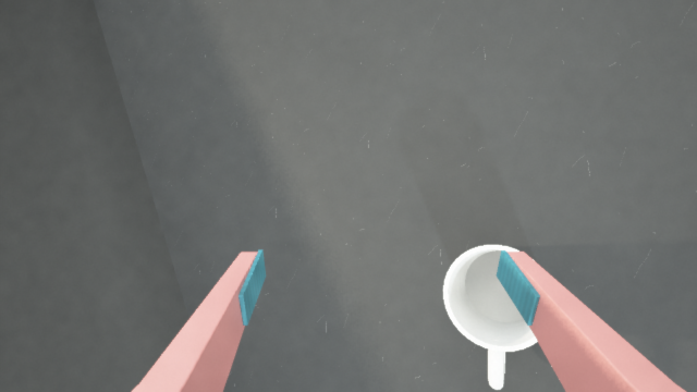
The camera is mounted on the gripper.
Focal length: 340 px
### How far laterally do the gripper fingers have to travel to be aligned with the mug in millimetres?
Right 116 millimeters

### To reach pixel (335,66), how far do I go left or right, up or down, forward or back in millimetres?
Left 29 millimeters / up 43 millimeters / forward 374 millimeters

### Approach-axis distance from fingertips to the mug, please. Give it in millimetres.
154 millimeters

### Robot, how far forward along the gripper's pointing direction is pixel (251,357) from your fingertips in millimetres?
216 millimeters

### Relative to my gripper, is pixel (571,164) on the left or the right?
Right

### To grab pixel (251,357), do I steer left or right?
Left

